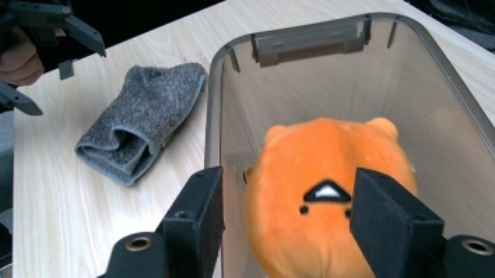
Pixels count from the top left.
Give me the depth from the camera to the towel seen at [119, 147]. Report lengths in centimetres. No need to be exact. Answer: roughly 36 centimetres
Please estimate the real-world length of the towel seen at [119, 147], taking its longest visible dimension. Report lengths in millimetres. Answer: roughly 168 millimetres
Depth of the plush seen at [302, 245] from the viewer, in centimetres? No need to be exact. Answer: roughly 18 centimetres
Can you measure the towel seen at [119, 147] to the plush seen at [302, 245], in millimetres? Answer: roughly 275 millimetres
